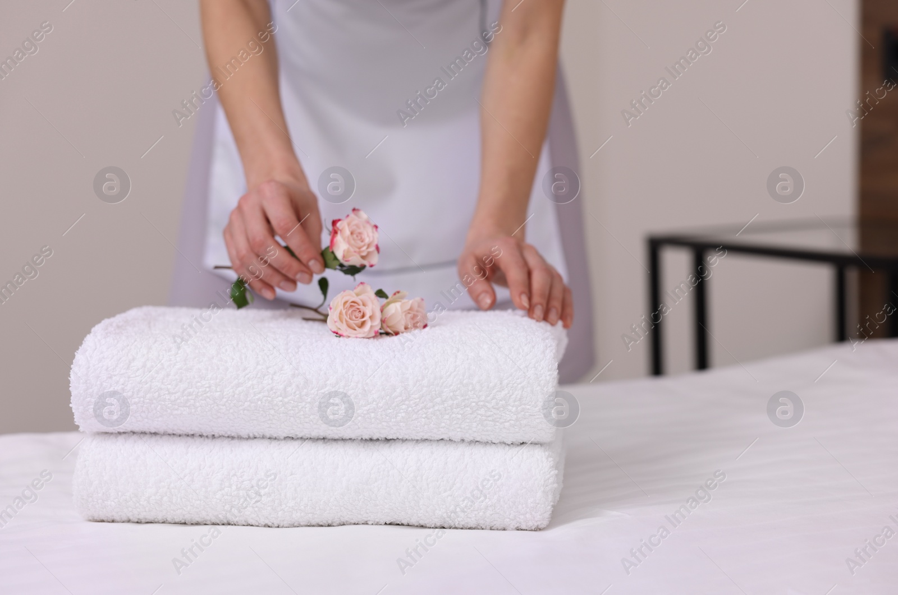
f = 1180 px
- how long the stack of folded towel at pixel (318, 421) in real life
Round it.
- It comes to about 14 inches.
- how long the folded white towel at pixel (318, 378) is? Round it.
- 14 inches, roughly.
